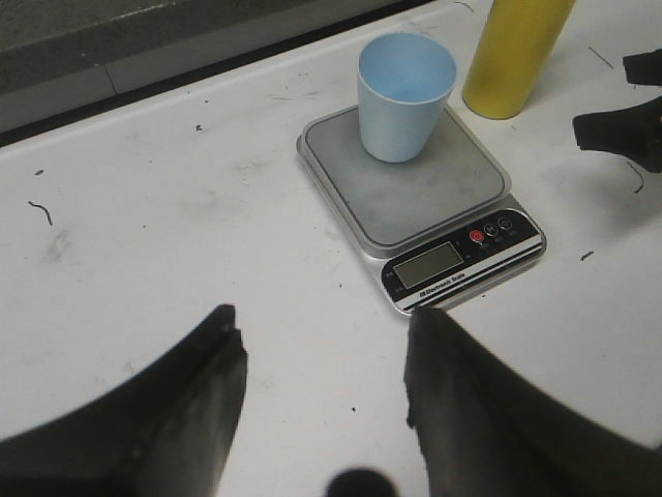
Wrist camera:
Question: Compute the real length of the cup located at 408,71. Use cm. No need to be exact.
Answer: It's about 10 cm long.

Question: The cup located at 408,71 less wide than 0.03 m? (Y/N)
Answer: N

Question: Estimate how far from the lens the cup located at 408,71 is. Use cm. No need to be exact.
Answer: It's about 42 cm away.

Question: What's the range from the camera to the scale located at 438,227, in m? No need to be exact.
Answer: Maybe 0.41 m.

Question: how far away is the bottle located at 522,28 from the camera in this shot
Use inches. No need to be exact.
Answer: 17 in, roughly.

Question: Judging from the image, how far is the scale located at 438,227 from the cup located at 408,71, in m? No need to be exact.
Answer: Estimated: 0.13 m.

